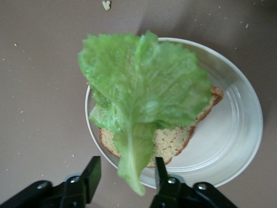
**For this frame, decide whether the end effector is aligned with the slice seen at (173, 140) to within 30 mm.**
Nope

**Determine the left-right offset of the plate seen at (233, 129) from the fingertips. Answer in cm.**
Right: 11.4 cm

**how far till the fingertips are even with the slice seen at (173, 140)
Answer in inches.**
1.3 in

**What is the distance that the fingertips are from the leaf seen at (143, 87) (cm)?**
7.9 cm

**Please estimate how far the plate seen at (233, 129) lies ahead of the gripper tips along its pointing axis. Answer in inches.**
0.8 in

